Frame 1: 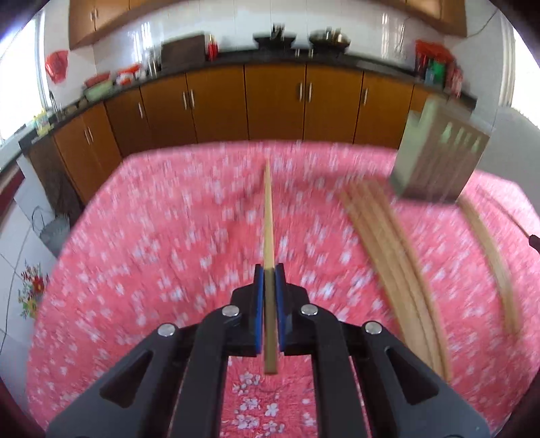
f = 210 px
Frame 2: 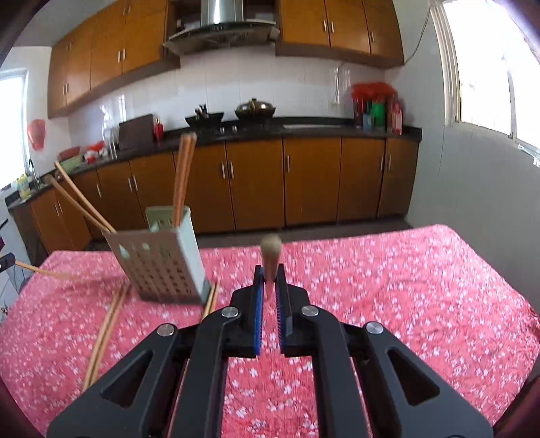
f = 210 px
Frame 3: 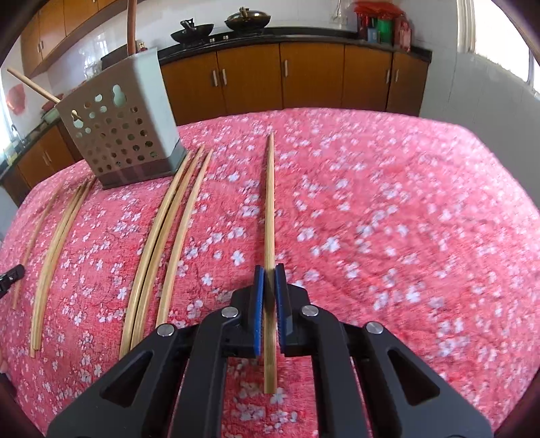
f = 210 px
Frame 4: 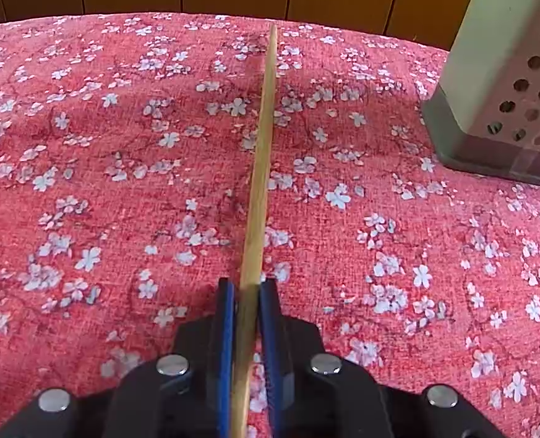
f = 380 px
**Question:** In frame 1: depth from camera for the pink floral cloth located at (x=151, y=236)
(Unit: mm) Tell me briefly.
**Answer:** It's about 197 millimetres away.

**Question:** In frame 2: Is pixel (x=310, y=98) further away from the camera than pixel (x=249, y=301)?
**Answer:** Yes.

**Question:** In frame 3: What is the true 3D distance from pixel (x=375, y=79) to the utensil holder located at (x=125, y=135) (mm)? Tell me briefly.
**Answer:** About 1513 millimetres, straight-line.

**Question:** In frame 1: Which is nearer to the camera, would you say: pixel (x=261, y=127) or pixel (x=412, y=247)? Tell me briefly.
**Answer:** pixel (x=412, y=247)

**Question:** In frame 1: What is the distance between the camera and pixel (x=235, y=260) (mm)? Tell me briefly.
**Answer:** Depth: 179 millimetres.

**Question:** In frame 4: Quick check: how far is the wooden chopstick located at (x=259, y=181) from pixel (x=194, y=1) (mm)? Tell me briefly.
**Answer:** Looks like 1254 millimetres.

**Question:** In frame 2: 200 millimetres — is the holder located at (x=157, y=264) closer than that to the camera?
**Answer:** No.

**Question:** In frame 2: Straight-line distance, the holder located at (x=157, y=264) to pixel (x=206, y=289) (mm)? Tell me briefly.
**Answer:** 94 millimetres or so.

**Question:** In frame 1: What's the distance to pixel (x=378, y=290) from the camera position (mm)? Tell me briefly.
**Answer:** About 154 millimetres from the camera.

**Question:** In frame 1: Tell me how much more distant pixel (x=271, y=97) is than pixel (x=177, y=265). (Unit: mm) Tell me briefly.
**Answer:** Estimated 955 millimetres.

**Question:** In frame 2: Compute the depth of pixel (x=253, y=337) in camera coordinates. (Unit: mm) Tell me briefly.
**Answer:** Maybe 63 millimetres.

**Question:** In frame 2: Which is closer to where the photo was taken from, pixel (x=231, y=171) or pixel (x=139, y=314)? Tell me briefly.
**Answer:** Should be pixel (x=139, y=314).

